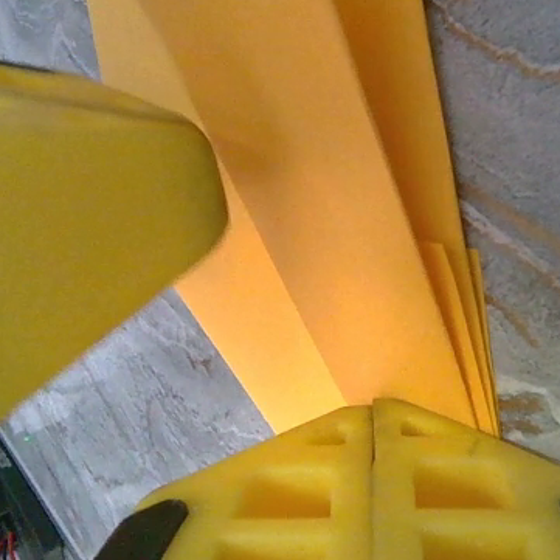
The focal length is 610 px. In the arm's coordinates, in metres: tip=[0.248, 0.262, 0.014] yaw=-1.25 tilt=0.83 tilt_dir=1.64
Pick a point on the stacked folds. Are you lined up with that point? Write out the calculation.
Stacked folds: pixel (335, 172)
Going straight down, the gripper lands at: (387, 425)
Offset right in the picture ≈ -0.003 m
Offset up in the picture ≈ 0.041 m
Picture right, in the arm's axes = (cos(yaw), sin(yaw)) = (cos(-1.25), sin(-1.25)) = (0.315, -0.949)
Picture up, in the arm's axes = (-sin(yaw), cos(yaw)) = (0.949, 0.315)
Move = offset right · picture right + offset up · picture up = -0.003 · (0.315, -0.949) + 0.041 · (0.949, 0.315) = (0.038, 0.016) m
New position = tip + move = (0.248, 0.262) + (0.038, 0.016) = (0.286, 0.278) m
Distance to move = √(0.038² + 0.016²) = 0.041 m
Lined up (within 0.02 m)? 0.041 ≥ 0.02, so no
